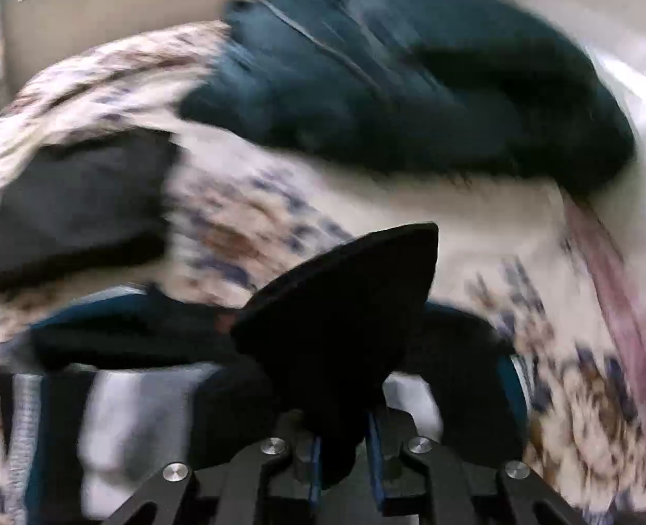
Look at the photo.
Point (212, 210) — depth (millimeters)? No need to be exact.

330

Depth-wise, how much farther is point (575, 201) than point (552, 410) (millimeters)? No need to be exact.

218

How much more distant from the viewpoint is point (151, 95) than point (482, 45) (millimeters)? No need to be exact.

168

i need the depth for point (517, 167)
Use millimeters. No need to be exact.

425

